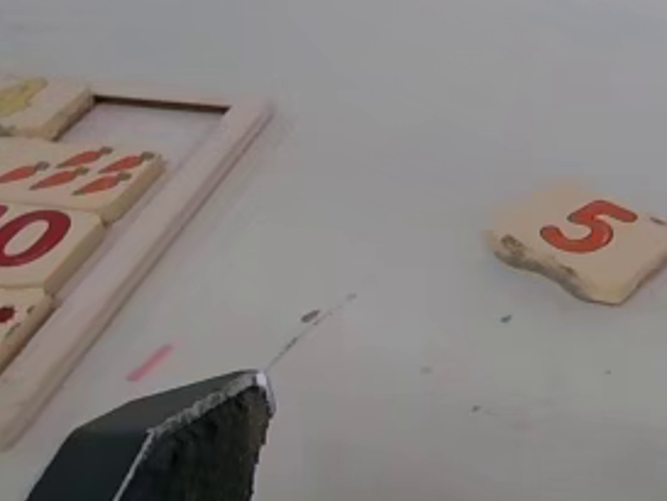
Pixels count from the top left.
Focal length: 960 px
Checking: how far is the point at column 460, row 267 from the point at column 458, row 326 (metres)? 0.019
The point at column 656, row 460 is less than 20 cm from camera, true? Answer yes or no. yes
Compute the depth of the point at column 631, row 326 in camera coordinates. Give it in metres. 0.176
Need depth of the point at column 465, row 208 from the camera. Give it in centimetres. 21.4
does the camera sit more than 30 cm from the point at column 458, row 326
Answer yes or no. no
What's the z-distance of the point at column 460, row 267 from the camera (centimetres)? 19.6
